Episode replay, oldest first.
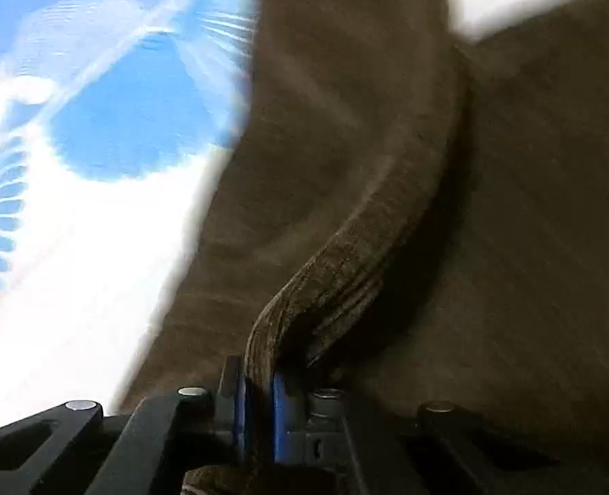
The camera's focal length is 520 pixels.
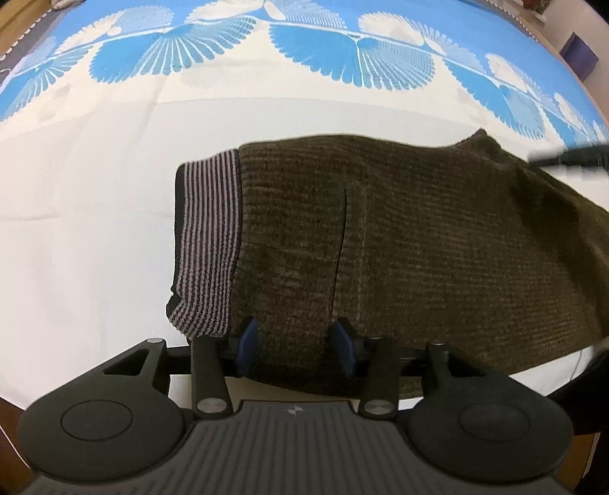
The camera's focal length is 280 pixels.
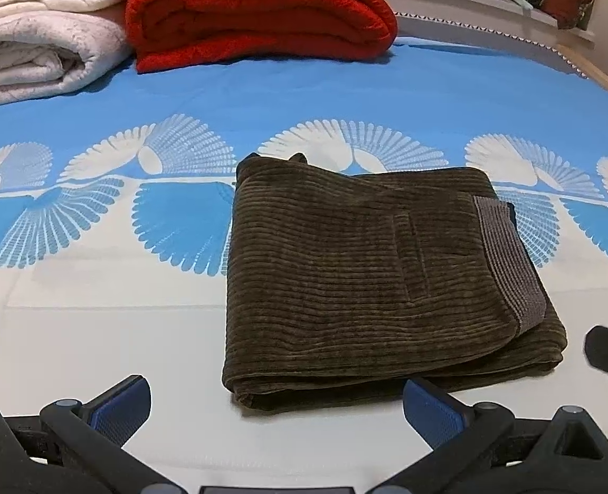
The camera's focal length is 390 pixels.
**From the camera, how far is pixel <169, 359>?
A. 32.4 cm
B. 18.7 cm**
A

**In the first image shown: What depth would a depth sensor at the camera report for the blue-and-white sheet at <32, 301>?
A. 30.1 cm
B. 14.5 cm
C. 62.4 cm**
A

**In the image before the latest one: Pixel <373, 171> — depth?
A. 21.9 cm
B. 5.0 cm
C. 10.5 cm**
A

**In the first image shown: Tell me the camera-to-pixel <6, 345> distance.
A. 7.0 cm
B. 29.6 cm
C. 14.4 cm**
B

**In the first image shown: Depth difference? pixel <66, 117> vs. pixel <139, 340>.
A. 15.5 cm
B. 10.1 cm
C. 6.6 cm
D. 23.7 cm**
B

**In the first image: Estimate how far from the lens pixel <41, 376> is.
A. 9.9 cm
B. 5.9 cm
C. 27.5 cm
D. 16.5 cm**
C

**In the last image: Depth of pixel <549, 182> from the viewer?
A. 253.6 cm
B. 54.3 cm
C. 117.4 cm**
B

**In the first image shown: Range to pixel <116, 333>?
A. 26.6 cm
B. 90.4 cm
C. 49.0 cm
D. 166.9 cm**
A

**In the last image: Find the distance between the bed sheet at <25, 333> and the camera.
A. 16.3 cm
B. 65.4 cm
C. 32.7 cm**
C

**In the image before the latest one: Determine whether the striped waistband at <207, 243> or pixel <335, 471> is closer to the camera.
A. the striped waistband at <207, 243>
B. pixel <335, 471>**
B

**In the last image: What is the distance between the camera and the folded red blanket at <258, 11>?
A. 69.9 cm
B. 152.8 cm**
A

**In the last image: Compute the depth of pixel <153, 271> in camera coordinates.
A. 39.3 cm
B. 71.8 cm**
A

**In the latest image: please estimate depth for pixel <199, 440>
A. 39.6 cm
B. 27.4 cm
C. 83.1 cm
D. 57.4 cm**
B

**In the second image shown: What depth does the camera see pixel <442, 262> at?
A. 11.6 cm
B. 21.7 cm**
B

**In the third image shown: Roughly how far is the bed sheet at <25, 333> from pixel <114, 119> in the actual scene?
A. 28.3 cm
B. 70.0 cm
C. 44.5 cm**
C

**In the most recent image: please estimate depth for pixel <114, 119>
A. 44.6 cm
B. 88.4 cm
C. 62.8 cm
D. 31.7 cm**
C

